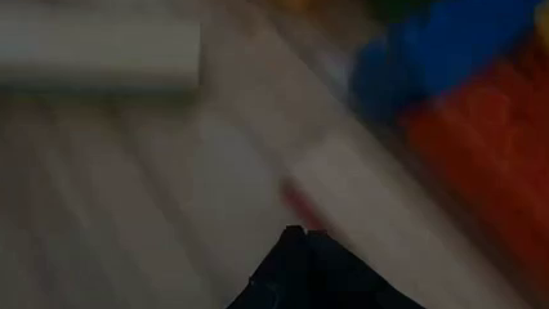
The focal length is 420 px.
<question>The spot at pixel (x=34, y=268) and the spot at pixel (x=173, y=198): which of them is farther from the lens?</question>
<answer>The spot at pixel (x=173, y=198).</answer>
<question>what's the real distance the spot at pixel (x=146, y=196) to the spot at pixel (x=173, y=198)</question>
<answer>0.009 m.</answer>
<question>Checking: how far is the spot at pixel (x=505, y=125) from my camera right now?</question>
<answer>0.132 m.</answer>
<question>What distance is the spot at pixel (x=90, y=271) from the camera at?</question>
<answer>0.125 m.</answer>
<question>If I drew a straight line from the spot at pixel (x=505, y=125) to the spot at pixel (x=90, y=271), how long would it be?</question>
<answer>0.136 m.</answer>
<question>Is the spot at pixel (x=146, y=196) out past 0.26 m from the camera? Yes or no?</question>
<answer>No.</answer>
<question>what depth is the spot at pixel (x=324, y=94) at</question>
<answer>0.170 m.</answer>
